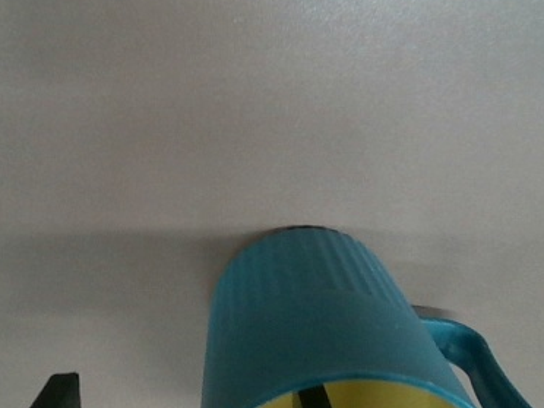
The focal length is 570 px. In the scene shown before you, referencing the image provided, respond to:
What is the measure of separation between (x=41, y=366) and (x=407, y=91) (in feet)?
0.604

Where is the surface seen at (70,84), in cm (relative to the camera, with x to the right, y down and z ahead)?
(-7.1, -4.2, 19.4)

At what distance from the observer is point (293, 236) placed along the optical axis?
214 mm

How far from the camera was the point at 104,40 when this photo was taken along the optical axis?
7.49 inches

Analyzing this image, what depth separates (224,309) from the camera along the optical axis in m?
0.193

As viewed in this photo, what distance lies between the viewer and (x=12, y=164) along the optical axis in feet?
0.663

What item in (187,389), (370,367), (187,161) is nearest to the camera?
(370,367)

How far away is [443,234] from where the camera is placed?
0.747 feet

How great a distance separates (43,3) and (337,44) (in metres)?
0.102

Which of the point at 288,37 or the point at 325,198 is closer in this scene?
the point at 288,37

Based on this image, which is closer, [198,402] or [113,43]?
[113,43]

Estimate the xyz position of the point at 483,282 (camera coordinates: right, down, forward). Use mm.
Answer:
(85, 32, 237)

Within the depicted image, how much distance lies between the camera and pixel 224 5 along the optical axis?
19.0cm

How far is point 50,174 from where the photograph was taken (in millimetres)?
205

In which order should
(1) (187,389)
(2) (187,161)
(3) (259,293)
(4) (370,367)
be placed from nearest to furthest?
(4) (370,367) < (3) (259,293) < (2) (187,161) < (1) (187,389)

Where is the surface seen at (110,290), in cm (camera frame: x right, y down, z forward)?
(-6.5, 3.5, 22.4)

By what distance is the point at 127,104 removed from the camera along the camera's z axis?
0.199 meters

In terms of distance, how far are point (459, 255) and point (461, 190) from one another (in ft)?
0.089

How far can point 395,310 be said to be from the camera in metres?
0.171

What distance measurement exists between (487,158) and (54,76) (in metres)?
0.161

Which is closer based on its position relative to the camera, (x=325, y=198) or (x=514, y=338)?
(x=325, y=198)

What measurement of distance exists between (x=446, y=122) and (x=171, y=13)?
0.348 feet

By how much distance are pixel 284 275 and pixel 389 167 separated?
0.062 metres
